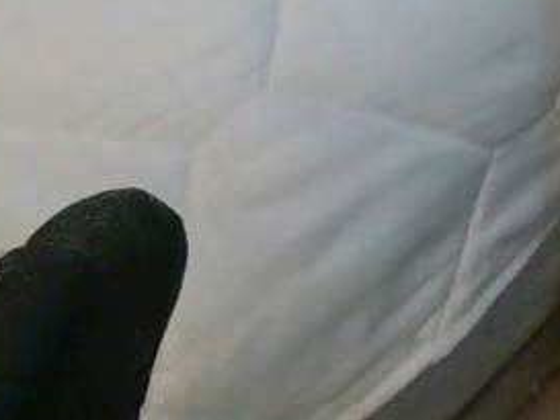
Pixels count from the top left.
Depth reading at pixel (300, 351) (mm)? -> approx. 304 mm
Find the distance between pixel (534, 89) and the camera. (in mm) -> approx. 327 mm
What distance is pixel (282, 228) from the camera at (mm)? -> approx. 294 mm
